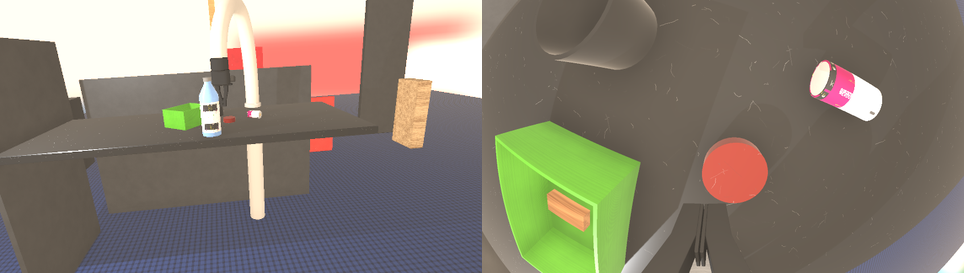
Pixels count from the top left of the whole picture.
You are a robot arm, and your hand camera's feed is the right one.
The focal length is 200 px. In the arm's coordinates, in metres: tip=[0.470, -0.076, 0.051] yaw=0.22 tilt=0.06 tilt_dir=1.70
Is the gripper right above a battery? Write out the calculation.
Battery: at (845, 90)
Spot straight below the gripper: (709, 175)
Error right in the picture ≈ 0.106 m
Error up in the picture ≈ 0.069 m
Picture right, in the arm's axes = (cos(yaw), sin(yaw)) = (cos(0.22), sin(0.22)) = (0.976, 0.218)
Picture up, in the arm's axes = (-sin(yaw), cos(yaw)) = (-0.218, 0.976)
Move = error right * picture right + error up * picture up = 0.106 * (0.976, 0.218) + 0.069 * (-0.218, 0.976) = (0.088, 0.090) m
Target = tip + move = (0.470, -0.076) + (0.088, 0.090) = (0.558, 0.014) m
Distance to move = sqrt(0.088^2 + 0.090^2) = 0.126 m
Lined up (within 0.02 m)? 0.126 >= 0.02, so no
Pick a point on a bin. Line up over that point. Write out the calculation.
Bin: at (578, 176)
Spot straight below the gripper: (709, 175)
Error right in the picture ≈ -0.090 m
Error up in the picture ≈ 0.015 m
Picture right, in the arm's axes = (cos(yaw), sin(yaw)) = (cos(0.22), sin(0.22)) = (0.976, 0.218)
Picture up, in the arm's axes = (-sin(yaw), cos(yaw)) = (-0.218, 0.976)
Move = error right * picture right + error up * picture up = -0.090 * (0.976, 0.218) + 0.015 * (-0.218, 0.976) = (-0.091, -0.005) m
Target = tip + move = (0.470, -0.076) + (-0.091, -0.005) = (0.379, -0.081) m
Distance to move = sqrt((-0.091)^2 + (-0.005)^2) = 0.091 m
Lined up before moving (within 0.02 m)? 0.091 >= 0.02, so no
